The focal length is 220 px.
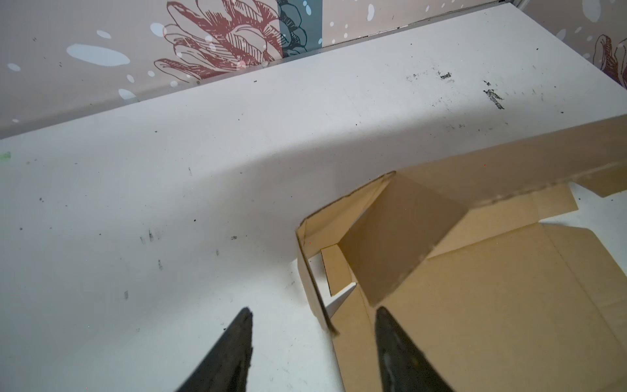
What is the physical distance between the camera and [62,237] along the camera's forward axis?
257 mm

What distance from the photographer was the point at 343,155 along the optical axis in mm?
331

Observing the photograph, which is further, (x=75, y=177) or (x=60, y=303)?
(x=75, y=177)

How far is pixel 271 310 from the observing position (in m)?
0.241

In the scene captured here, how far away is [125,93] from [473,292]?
0.579 metres

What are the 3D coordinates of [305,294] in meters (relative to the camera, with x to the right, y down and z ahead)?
(-0.007, 0.101, 0.233)

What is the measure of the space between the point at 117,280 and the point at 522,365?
0.442m

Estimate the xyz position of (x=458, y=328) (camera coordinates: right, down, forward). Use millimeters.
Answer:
(160, 140, 240)

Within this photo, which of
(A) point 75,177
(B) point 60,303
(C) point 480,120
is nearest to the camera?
(B) point 60,303

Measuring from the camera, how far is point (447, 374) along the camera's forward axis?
22.3 centimetres

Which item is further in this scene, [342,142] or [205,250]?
[342,142]

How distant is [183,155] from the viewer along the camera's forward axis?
31.3cm

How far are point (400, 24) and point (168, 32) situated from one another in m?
0.474

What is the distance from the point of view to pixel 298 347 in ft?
0.749

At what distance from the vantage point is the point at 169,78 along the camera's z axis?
383mm

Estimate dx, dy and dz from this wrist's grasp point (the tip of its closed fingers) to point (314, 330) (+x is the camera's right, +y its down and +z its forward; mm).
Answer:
(2, 88, 140)

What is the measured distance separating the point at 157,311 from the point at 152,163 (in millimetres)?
179

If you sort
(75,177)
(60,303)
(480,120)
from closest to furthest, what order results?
(60,303) < (75,177) < (480,120)

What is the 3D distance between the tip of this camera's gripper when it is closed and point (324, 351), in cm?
16.9

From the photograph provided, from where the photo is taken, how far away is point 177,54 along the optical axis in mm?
362

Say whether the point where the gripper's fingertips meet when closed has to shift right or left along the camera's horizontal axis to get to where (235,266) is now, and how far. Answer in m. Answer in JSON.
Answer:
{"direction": "left", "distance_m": 0.090}

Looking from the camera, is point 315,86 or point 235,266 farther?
point 315,86

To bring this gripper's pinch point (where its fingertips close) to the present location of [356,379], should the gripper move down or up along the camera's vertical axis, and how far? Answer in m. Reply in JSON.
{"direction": "down", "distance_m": 0.124}

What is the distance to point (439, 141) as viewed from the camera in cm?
35.4

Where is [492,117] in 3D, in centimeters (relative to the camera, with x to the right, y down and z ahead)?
(31.5, -12.2, 38.4)

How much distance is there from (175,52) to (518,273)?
1.882ft

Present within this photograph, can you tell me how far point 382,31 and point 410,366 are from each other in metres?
0.597
